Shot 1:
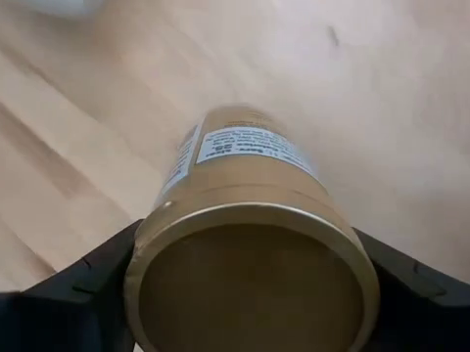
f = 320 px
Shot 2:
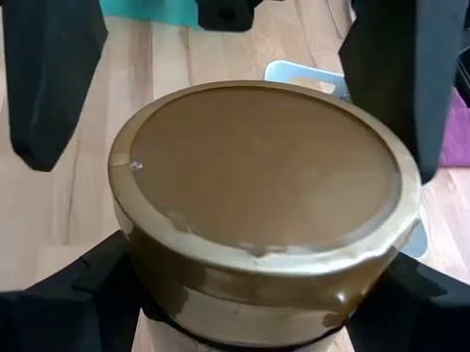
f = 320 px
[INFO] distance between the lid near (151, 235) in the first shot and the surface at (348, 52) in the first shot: 20.1 cm.
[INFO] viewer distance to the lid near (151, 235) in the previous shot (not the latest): 6.7 cm.
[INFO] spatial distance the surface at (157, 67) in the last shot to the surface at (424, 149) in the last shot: 33.8 cm.
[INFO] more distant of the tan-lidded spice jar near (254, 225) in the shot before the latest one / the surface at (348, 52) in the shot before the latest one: The surface at (348, 52) in the shot before the latest one.
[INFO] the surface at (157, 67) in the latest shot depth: 36.3 cm.
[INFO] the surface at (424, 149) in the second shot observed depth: 7.6 cm.
